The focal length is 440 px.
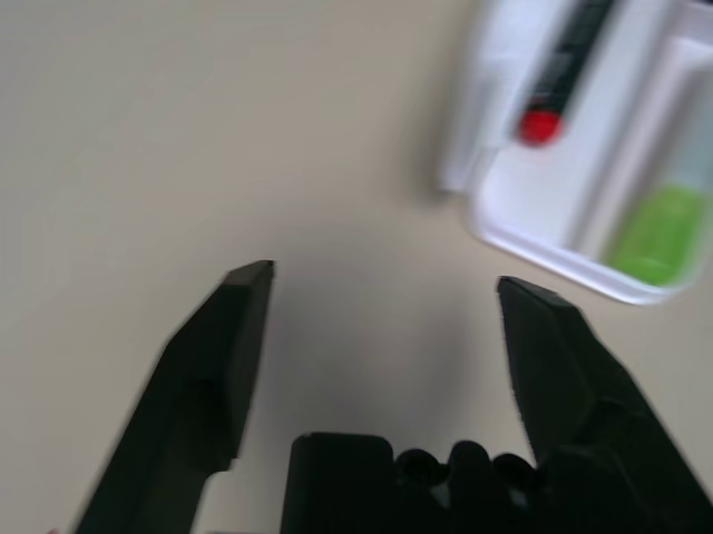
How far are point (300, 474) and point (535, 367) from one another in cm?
6.3

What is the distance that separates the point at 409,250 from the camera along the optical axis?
18.8 centimetres

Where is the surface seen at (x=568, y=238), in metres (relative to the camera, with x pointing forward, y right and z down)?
(0.180, 0.087, -0.012)

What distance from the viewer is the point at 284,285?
0.190 meters

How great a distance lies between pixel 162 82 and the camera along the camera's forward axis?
230 millimetres

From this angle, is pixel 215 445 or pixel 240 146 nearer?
pixel 215 445

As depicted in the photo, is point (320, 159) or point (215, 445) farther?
point (320, 159)

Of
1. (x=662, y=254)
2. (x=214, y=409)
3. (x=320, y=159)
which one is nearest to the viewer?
(x=214, y=409)

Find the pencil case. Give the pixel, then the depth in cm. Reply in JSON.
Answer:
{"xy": [535, 206], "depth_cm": 18.4}

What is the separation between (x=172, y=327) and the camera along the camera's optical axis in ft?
0.622

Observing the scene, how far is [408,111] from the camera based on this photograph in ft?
0.671

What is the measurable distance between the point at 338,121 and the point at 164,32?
0.387ft

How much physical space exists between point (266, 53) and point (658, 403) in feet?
0.769

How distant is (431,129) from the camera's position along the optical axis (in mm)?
201

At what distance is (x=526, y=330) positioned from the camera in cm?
10.6

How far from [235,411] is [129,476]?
2.6cm

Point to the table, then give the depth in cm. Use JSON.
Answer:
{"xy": [168, 132], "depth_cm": 22.0}

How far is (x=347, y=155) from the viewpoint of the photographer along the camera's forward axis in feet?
0.666

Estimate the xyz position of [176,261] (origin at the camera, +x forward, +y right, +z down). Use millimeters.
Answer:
(199, -81, -3)
